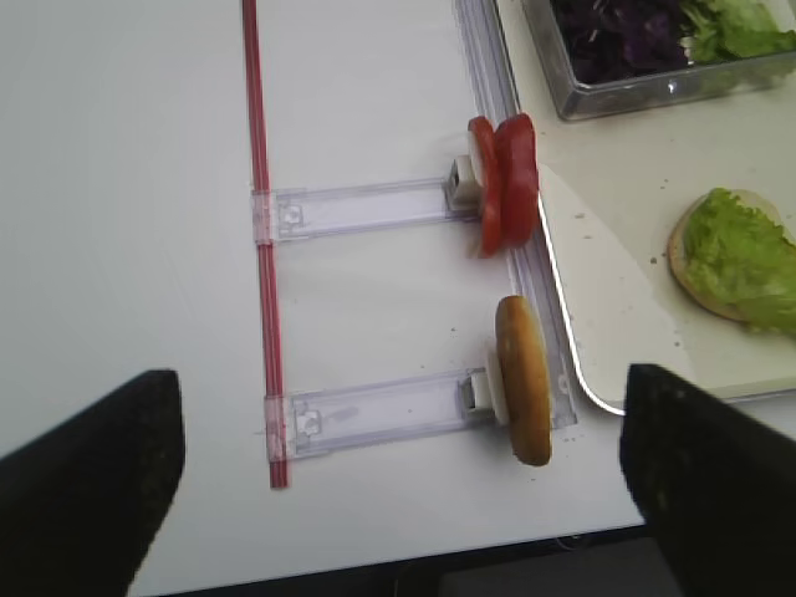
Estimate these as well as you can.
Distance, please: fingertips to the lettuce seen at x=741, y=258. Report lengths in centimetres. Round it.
About 33 centimetres straight-line.

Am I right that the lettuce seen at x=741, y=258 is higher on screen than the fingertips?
Yes.

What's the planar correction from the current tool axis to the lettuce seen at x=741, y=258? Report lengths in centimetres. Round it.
It's 21 centimetres to the right and 6 centimetres down in the gripper's frame.

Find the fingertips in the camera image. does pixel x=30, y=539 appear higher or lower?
Pixel x=30, y=539 is lower in the camera image.

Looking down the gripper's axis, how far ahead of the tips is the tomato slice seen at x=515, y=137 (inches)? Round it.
Close to 11 inches.

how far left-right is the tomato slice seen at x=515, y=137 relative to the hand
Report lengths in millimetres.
That's 71 millimetres to the right.

